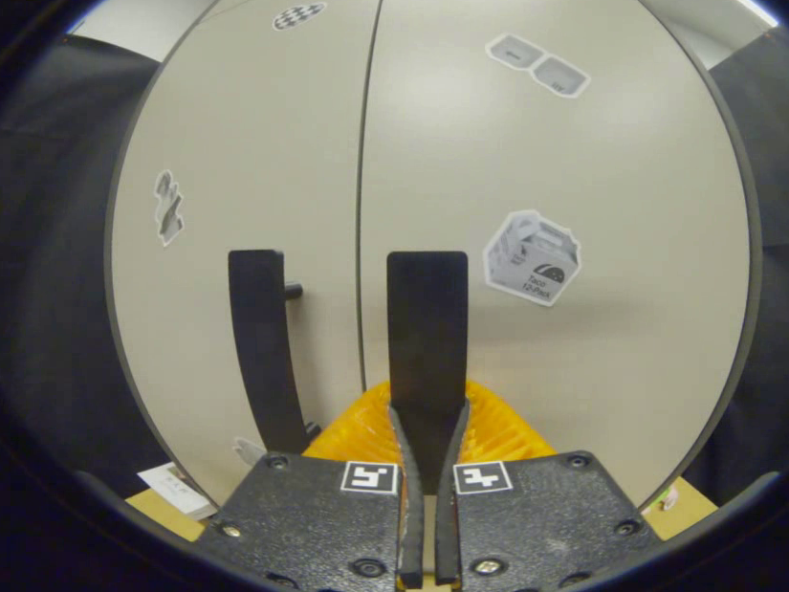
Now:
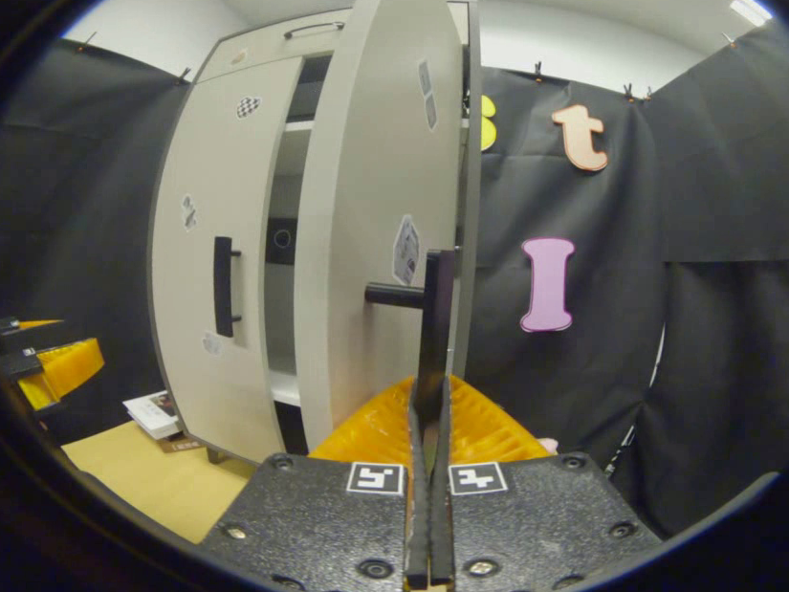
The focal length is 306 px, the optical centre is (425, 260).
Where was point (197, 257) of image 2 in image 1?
[195, 300]
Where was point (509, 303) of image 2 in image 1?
hidden
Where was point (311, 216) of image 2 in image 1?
moved
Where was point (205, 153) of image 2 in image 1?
[208, 89]
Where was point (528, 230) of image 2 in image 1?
hidden
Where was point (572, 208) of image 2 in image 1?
hidden
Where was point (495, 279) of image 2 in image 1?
hidden
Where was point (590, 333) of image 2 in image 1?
hidden
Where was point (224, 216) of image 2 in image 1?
[251, 202]
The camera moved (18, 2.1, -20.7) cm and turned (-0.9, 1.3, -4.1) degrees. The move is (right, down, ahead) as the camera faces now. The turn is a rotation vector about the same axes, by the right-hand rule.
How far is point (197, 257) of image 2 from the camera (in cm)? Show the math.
Same point in image 1: (195, 300)
Lens distortion: too large to triangulate
Depth by eye ≈ 36.5 cm
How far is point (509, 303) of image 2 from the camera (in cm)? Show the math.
Same point in image 1: hidden, so can't triangulate
Depth by eye ≈ 85.9 cm
